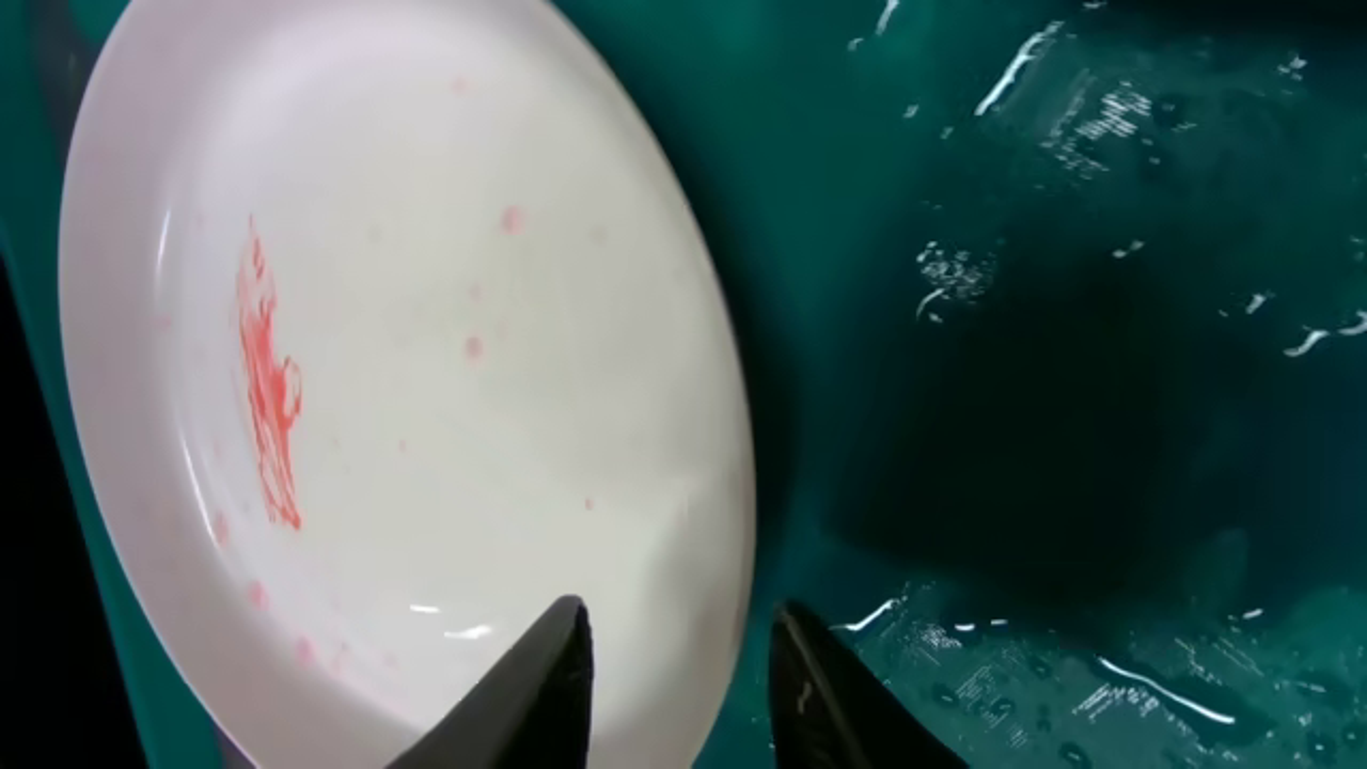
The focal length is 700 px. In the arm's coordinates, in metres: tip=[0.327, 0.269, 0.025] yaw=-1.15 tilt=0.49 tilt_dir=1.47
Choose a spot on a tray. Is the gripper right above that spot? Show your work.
Tray: at (1069, 321)
Where the gripper would land: (743, 558)
Gap right in the image: about 0.046 m
Gap up in the image: about 0.043 m
Image right, in the arm's axes = (cos(yaw), sin(yaw)) = (cos(-1.15), sin(-1.15)) = (0.408, -0.913)
Image up, in the arm's axes = (-sin(yaw), cos(yaw)) = (0.913, 0.408)
Move = gap right * image right + gap up * image up = 0.046 * (0.408, -0.913) + 0.043 * (0.913, 0.408) = (0.058, -0.024) m
New position = tip + move = (0.327, 0.269) + (0.058, -0.024) = (0.385, 0.245) m
Length of the move = sqrt(0.058^2 + (-0.024)^2) = 0.063 m
Lined up (within 0.02 m)? 0.063 >= 0.02, so no
